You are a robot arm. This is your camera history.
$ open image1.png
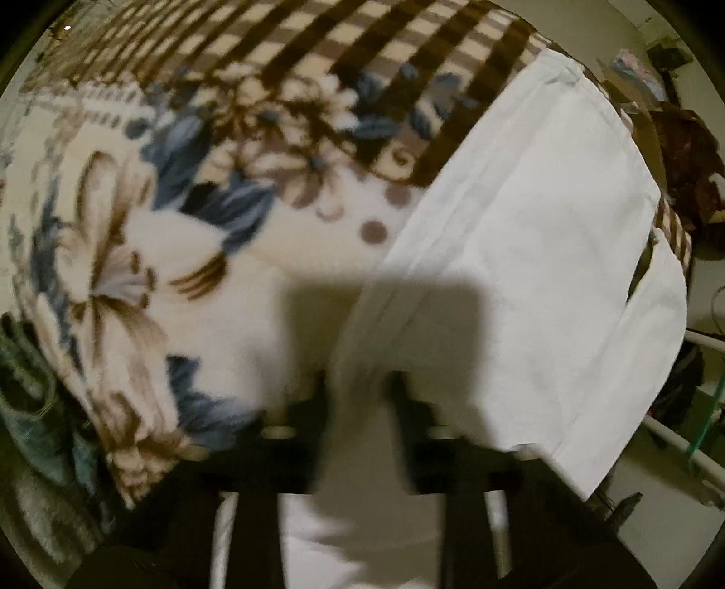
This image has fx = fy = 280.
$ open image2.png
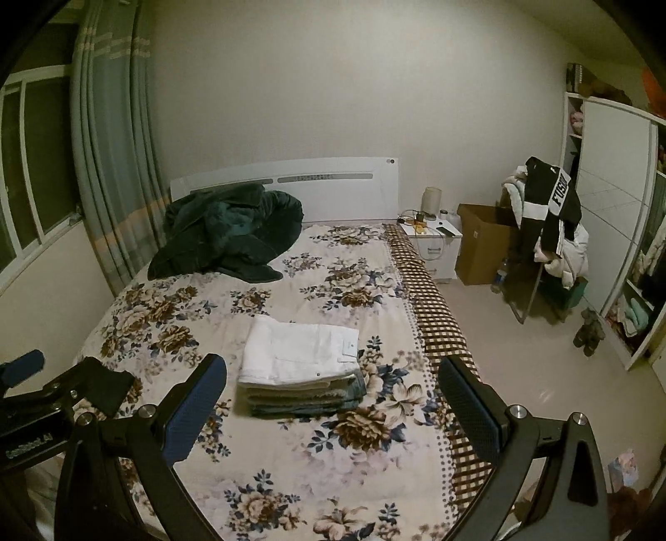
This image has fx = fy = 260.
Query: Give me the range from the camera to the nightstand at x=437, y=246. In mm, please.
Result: I'd estimate 1812 mm.
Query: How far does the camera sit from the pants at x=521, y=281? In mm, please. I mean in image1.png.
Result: 98 mm from the camera.
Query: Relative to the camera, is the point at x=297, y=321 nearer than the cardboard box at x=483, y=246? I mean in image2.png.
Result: Yep
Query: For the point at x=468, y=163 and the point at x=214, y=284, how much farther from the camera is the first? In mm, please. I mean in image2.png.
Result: 531 mm behind.
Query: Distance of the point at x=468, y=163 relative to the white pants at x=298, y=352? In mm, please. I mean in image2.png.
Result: About 2058 mm, straight-line.
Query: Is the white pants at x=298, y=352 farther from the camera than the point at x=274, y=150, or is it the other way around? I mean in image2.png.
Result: Looks like the point at x=274, y=150.
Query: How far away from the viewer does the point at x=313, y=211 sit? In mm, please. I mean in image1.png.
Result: The point at x=313, y=211 sits about 96 mm away.
